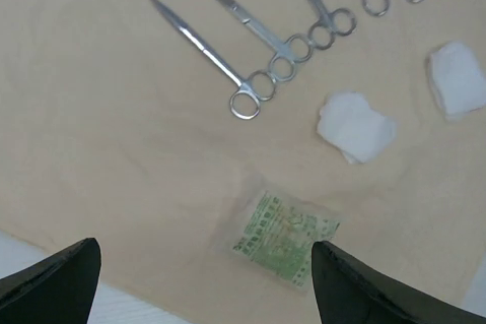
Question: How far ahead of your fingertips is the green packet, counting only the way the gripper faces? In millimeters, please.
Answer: 143

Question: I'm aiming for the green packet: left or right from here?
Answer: right

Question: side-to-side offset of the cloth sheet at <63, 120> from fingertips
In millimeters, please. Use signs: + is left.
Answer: +152

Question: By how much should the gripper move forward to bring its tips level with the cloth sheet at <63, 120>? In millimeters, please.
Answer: 225

